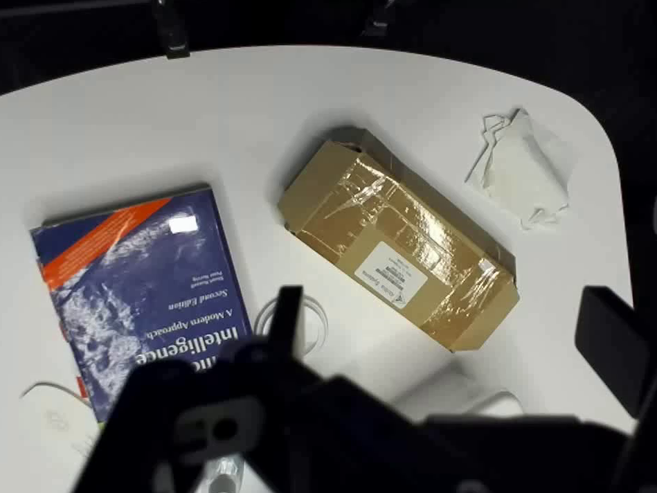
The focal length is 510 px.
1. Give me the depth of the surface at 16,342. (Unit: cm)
57.2 centimetres
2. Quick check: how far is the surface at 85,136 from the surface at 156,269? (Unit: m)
0.161 metres
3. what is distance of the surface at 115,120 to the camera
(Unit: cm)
55.6 centimetres
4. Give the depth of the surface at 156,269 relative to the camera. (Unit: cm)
54.8 centimetres
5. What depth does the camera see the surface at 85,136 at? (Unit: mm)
553 millimetres
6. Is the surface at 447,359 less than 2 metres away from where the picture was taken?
yes
